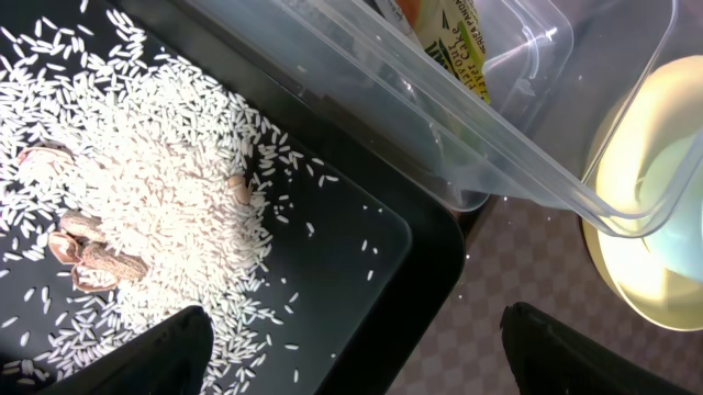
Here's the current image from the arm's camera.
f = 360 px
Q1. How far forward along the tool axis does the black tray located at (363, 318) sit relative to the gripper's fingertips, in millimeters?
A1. 83

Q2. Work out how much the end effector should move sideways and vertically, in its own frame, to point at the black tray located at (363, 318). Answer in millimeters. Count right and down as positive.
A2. 6, 80

